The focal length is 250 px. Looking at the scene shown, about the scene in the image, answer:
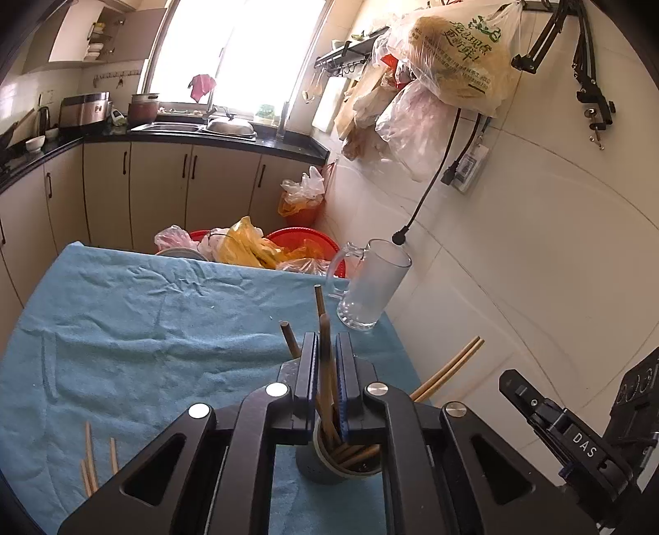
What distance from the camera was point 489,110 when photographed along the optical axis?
1.115 feet

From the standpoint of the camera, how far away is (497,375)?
0.355 meters

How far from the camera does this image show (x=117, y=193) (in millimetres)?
1000

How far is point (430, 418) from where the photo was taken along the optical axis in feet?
0.221

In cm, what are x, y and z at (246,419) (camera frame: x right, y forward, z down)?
(-2.4, 6.3, 4.3)

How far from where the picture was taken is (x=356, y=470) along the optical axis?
0.170 meters

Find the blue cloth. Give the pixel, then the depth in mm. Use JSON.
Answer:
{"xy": [136, 329], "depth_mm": 282}

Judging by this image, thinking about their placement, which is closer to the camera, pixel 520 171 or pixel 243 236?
pixel 520 171

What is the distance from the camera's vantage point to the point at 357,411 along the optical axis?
0.073 metres

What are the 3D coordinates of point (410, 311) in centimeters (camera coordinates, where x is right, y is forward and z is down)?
(20.9, 60.6, 9.4)

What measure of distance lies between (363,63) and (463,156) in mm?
913

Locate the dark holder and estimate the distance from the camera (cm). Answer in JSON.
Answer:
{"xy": [329, 460], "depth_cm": 17.2}

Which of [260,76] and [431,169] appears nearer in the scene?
[431,169]

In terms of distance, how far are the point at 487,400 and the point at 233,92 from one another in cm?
202.9

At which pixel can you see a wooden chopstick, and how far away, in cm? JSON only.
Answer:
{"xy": [325, 362], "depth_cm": 11.5}

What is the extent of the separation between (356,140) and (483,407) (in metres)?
0.926

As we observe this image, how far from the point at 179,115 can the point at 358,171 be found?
1.367 meters

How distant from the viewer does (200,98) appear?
3.753 ft

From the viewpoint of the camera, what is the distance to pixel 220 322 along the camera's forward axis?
0.357 meters

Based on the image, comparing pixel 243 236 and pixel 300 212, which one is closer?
pixel 243 236
